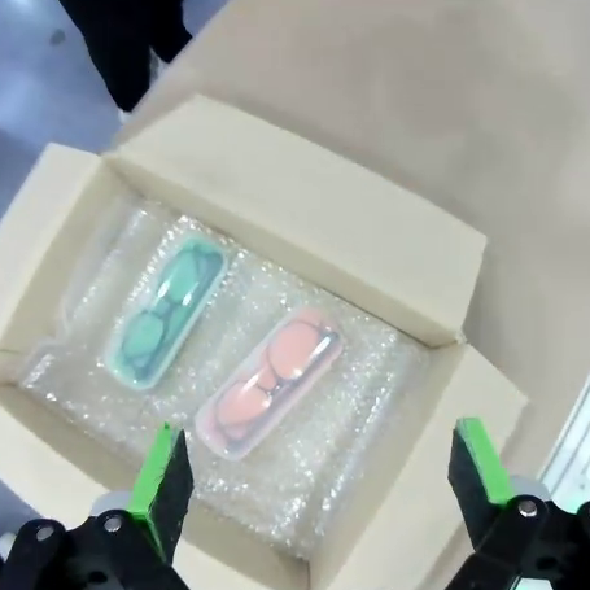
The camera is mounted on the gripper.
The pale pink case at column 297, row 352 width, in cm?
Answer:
I'd say 6.4 centimeters.
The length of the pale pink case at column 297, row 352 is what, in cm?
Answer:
It measures roughly 17.1 centimeters.
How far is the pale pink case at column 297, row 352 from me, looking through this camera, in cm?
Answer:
Roughly 44.8 centimeters from the viewpoint.
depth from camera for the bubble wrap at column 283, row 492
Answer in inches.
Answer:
Roughly 17.0 inches from the viewpoint.
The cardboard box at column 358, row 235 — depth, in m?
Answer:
Depth: 0.393 meters.
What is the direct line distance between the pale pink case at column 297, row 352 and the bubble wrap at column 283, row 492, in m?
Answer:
approx 0.138 meters
